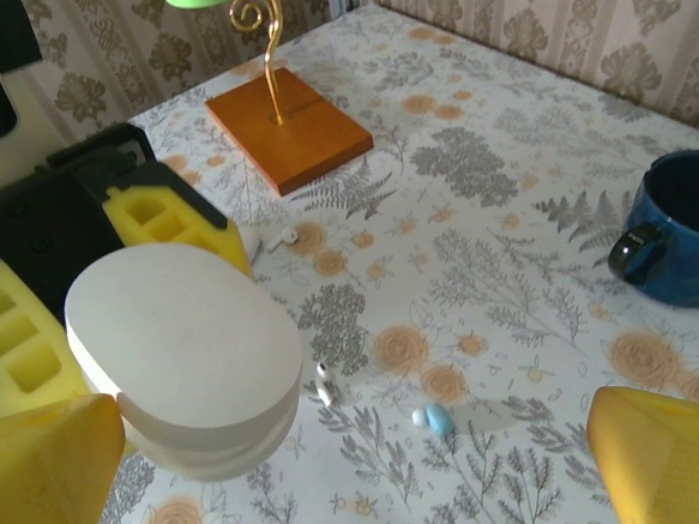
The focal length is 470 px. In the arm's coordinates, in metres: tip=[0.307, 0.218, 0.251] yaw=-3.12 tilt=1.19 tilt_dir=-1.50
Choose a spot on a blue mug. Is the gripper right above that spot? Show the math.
Blue mug: pixel (673, 253)
Spot straight below the gripper: below the picture
Gap right in the picture ~ 0.199 m
Gap up in the picture ~ 0.165 m
Picture right, in the arm's axes = (cos(yaw), sin(yaw)) = (cos(-3.12), sin(-3.12)) = (-1.000, -0.022)
Picture up, in the arm's axes = (-sin(yaw), cos(yaw)) = (0.022, -1.000)
Move = gap right * picture right + gap up * picture up = 0.199 * (-1.000, -0.022) + 0.165 * (0.022, -1.000) = (-0.195, -0.169) m
Goal = tip + move = (0.307, 0.218) + (-0.195, -0.169) = (0.112, 0.049) m
Length of the move = sqrt((-0.195)**2 + (-0.169)**2) = 0.258 m
Lined up (within 0.02 m)? 0.258 >= 0.02, so no
